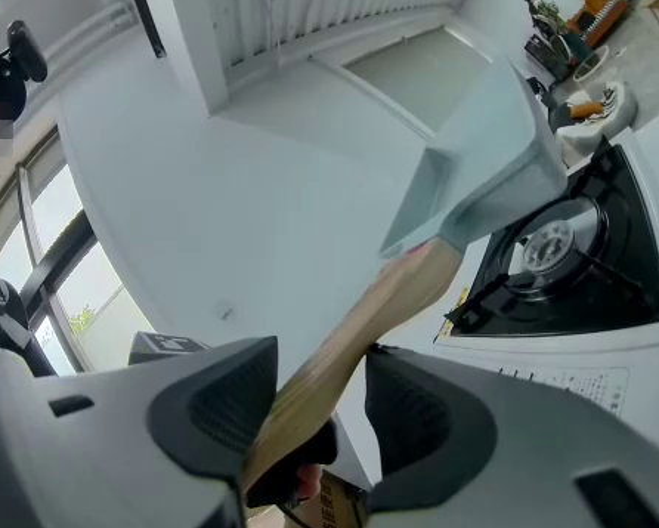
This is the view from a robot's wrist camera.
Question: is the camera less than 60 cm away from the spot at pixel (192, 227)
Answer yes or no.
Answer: no

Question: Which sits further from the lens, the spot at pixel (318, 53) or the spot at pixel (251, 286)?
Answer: the spot at pixel (318, 53)

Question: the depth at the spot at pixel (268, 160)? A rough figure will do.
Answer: ~135 cm

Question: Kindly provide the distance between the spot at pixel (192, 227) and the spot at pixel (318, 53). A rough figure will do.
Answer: ~205 cm

